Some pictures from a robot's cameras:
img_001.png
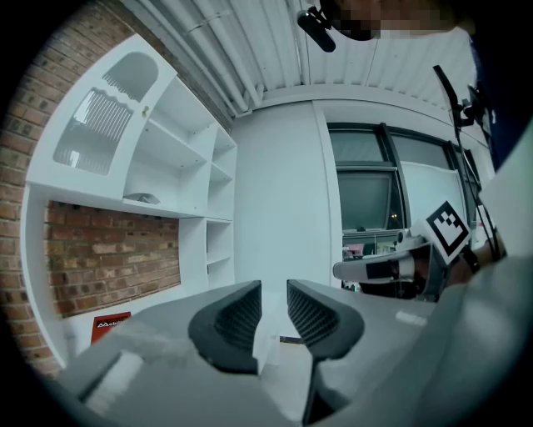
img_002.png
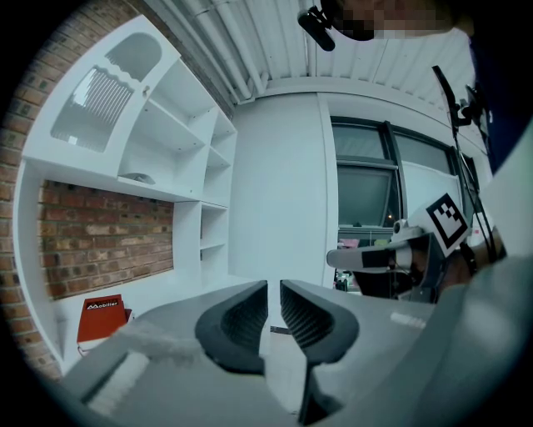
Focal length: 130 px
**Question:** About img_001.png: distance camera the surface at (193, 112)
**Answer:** The surface at (193, 112) lies at roughly 22.4 in from the camera.

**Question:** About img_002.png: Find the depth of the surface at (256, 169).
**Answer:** The surface at (256, 169) appears at a camera distance of 46.2 in.

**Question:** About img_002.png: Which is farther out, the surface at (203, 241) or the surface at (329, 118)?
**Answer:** From the camera's viewpoint, the farther of the surface at (203, 241) and the surface at (329, 118) is the surface at (329, 118).

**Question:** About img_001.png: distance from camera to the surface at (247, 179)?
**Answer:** By my estimate, the surface at (247, 179) is 48.7 in from the camera.

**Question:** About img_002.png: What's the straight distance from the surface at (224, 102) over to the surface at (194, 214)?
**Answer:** The distance from the surface at (224, 102) to the surface at (194, 214) is 55.1 in.

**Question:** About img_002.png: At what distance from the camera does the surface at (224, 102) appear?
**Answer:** Looking through the camera, the surface at (224, 102) is about 43.7 in away.

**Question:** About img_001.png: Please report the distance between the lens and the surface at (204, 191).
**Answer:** The z-distance from the camera to the surface at (204, 191) is 24.9 in.

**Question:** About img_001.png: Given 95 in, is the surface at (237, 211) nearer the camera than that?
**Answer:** Yes.

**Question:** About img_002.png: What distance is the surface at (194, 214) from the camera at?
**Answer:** By my estimate, the surface at (194, 214) is 23.7 in from the camera.

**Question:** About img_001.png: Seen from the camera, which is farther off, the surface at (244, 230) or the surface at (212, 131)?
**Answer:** From the camera's viewpoint, the farther of the surface at (244, 230) and the surface at (212, 131) is the surface at (244, 230).

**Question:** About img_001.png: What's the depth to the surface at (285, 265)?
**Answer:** From the lens, the surface at (285, 265) is about 41.7 in away.

